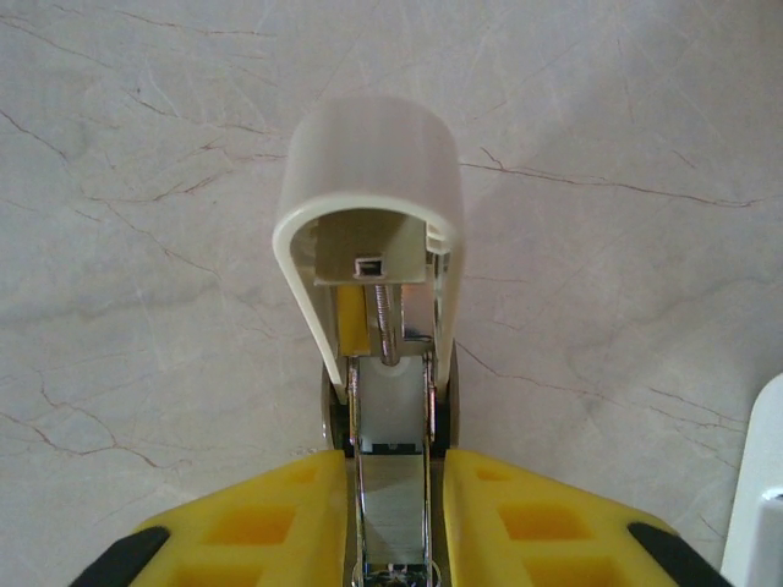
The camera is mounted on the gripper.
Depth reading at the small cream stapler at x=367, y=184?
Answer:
about 1.9 in
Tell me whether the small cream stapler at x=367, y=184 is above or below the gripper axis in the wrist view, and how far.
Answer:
up by 2.4 in
